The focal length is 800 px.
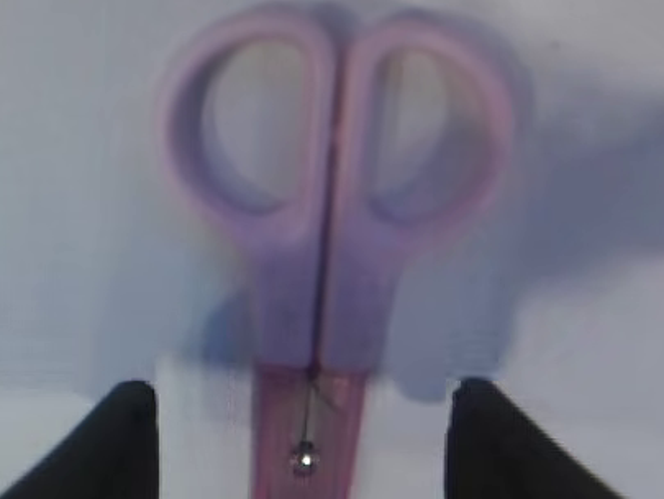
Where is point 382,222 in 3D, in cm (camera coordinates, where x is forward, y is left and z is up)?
(12.4, -0.8, 0.4)

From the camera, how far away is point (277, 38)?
0.115 m

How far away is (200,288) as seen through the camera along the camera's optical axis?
12.9cm

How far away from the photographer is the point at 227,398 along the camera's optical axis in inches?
5.34

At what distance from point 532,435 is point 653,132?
0.172 ft

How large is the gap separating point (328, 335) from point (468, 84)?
44 mm

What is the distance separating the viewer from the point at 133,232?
12.5cm

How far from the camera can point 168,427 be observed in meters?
0.137

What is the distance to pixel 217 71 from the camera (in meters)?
0.116

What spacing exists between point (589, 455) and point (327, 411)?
47 mm

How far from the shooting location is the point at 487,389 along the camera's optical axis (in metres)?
0.119

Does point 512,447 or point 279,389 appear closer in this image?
point 512,447

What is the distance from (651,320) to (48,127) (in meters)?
0.100

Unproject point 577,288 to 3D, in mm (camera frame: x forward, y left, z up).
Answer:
(132, -39, -6)

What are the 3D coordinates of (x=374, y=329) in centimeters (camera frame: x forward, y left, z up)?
(12.9, -0.7, -1.3)

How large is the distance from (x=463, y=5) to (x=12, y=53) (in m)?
0.066

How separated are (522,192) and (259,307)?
1.75 inches

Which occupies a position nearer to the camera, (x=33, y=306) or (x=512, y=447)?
(x=512, y=447)

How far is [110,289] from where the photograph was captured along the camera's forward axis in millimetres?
128

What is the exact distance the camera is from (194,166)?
0.120 meters
